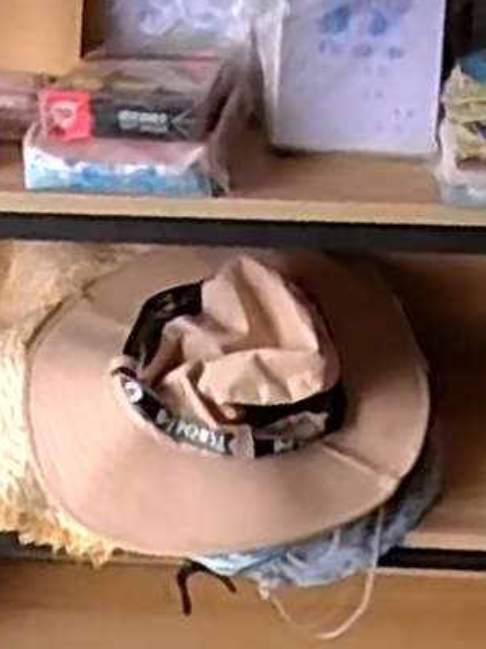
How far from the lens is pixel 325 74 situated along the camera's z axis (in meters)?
0.933

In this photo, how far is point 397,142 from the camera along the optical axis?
92.9 centimetres

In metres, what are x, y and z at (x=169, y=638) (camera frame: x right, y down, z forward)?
(-0.075, 0.324, 1.269)

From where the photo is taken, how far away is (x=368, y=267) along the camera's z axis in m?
1.192

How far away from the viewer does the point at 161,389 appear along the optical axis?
1.010 metres

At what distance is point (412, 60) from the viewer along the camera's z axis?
0.927 metres

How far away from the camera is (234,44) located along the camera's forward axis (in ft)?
3.350

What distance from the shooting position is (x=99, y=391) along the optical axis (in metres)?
1.011

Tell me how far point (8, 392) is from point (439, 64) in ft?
1.571

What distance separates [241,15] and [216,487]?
395 millimetres

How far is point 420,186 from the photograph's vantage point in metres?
0.892

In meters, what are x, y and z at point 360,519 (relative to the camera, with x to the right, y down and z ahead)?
(0.098, 0.162, 1.010)

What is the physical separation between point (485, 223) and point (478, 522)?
30.2cm

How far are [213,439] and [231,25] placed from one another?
35.2 cm

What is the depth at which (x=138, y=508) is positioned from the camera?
976 mm

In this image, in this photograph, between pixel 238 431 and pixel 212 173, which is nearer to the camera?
pixel 212 173

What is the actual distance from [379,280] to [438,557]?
28.7cm

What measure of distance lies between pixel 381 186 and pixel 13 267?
43.4 cm

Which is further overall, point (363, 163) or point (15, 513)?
point (15, 513)

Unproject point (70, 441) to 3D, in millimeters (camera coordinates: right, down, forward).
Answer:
(-142, 96, 1007)

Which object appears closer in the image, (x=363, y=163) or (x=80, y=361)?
(x=363, y=163)
